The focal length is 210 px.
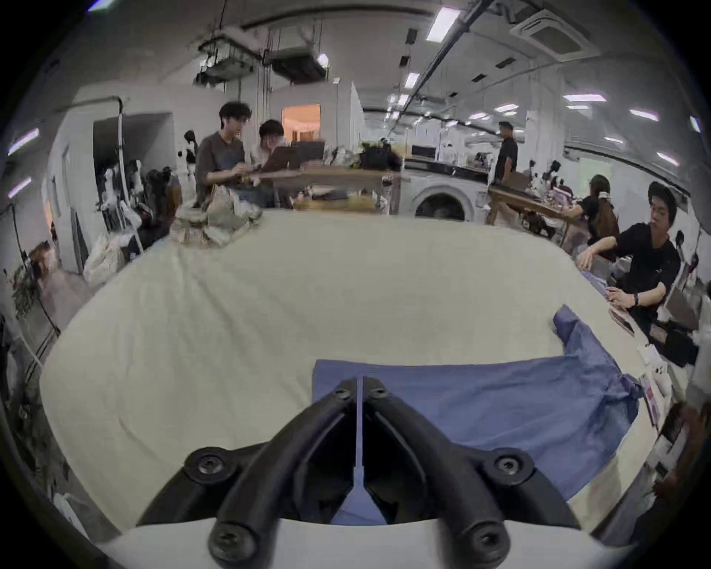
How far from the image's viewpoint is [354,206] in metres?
1.552

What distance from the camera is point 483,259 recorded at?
0.562 meters

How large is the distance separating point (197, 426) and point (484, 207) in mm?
1606

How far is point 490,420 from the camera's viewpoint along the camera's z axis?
191mm

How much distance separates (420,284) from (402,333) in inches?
6.09

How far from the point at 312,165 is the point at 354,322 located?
1305 mm

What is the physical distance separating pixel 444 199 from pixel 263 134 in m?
1.481

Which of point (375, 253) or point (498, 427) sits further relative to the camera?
point (375, 253)

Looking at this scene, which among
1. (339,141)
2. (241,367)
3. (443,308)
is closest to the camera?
(241,367)

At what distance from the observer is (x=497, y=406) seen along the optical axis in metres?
0.204

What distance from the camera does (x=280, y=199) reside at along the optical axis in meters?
1.468

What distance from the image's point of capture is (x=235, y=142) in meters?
1.211

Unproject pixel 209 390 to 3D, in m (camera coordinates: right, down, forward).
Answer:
(-0.187, 0.135, 0.206)

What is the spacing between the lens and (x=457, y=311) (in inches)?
14.27

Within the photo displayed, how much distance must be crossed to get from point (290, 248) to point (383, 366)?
41.1 cm

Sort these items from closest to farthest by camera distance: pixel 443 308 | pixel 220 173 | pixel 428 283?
1. pixel 443 308
2. pixel 428 283
3. pixel 220 173

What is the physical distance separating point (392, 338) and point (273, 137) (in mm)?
1780

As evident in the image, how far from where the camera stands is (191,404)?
7.24 inches

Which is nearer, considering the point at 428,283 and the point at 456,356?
the point at 456,356

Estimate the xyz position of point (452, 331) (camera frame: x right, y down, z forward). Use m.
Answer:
(0.159, 0.076, 0.319)

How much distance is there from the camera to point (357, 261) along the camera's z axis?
502 millimetres

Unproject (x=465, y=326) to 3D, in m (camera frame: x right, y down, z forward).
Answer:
(0.190, 0.072, 0.329)

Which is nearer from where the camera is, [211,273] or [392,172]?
[211,273]
